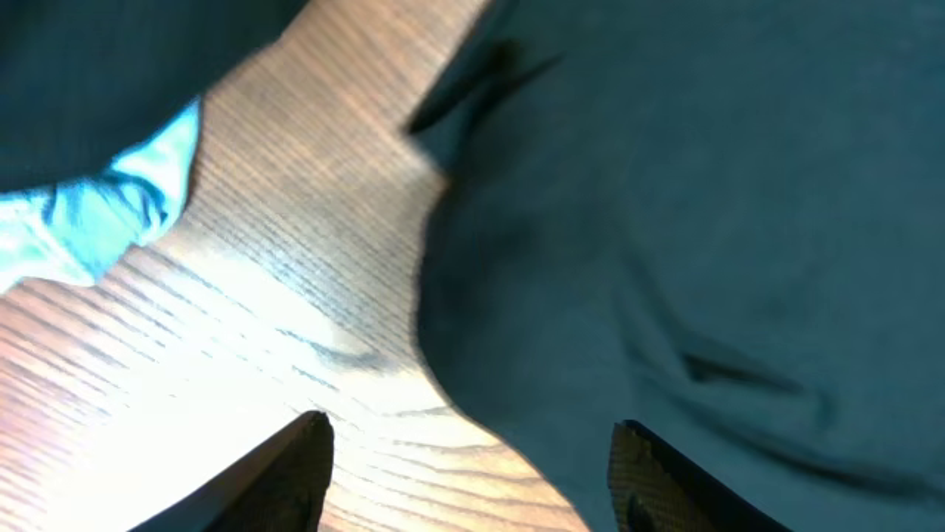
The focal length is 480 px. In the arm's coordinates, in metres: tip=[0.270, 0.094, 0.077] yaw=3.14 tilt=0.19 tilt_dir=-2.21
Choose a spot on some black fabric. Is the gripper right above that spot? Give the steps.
Black fabric: at (110, 61)
Spot straight below the gripper: (444, 289)
Gap right in the image ≈ -0.085 m
Gap up in the image ≈ 0.074 m
Image right, in the arm's axes = (cos(yaw), sin(yaw)) = (cos(3.14), sin(3.14)) = (-1.000, 0.002)
Image up, in the arm's axes = (-sin(yaw), cos(yaw)) = (-0.002, -1.000)
Move = gap right × image right + gap up × image up = -0.085 × (-1.000, 0.002) + 0.074 × (-0.002, -1.000) = (0.085, -0.074) m
Target = tip + move = (0.270, 0.094) + (0.085, -0.074) = (0.355, 0.020) m
Length of the move = √(0.085² + (-0.074)²) = 0.113 m
Lined up (within 0.02 m)? 0.113 ≥ 0.02, so no
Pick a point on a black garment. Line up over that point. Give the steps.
Black garment: at (684, 260)
Spot straight below the gripper: (444, 289)
Gap right in the image ≈ 0.093 m
Gap up in the image ≈ 0.009 m
Image right, in the arm's axes = (cos(yaw), sin(yaw)) = (cos(3.14), sin(3.14)) = (-1.000, 0.002)
Image up, in the arm's axes = (-sin(yaw), cos(yaw)) = (-0.002, -1.000)
Move = gap right × image right + gap up × image up = 0.093 × (-1.000, 0.002) + 0.009 × (-0.002, -1.000) = (-0.093, -0.009) m
Target = tip + move = (0.270, 0.094) + (-0.093, -0.009) = (0.177, 0.085) m
Length of the move = √((-0.093)² + (-0.009)²) = 0.093 m
Lined up before moving (within 0.02 m)? 0.093 ≥ 0.02, so no
